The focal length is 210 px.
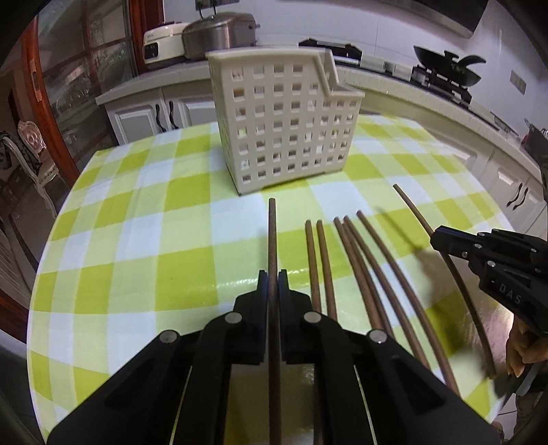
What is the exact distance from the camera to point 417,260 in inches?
6.88

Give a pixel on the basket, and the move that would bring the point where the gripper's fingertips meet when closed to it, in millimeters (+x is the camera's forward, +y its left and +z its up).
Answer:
[281, 119], offset (44, -8, 130)

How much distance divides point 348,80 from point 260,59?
1.314 ft

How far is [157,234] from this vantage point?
0.196m

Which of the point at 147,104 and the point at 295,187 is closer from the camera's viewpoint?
the point at 295,187

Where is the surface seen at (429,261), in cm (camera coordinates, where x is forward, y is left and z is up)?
(17.4, -16.2, -3.7)

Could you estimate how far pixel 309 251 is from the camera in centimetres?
18.3

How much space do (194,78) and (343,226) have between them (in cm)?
58.8

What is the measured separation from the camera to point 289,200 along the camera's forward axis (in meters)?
0.225

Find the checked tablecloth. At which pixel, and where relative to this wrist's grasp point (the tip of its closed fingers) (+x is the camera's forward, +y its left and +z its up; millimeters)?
(136,239), offset (61, 146, 20)

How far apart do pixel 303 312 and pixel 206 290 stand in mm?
107

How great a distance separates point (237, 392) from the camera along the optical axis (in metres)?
0.111

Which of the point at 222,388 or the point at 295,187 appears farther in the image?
the point at 295,187

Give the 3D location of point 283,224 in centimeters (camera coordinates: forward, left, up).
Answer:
(20.5, -1.0, 0.1)

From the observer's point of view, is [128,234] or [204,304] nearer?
[204,304]

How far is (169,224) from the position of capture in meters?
0.205

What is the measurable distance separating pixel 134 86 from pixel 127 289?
0.740 metres

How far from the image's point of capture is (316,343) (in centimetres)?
6.4

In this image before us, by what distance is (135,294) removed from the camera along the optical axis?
0.504 feet
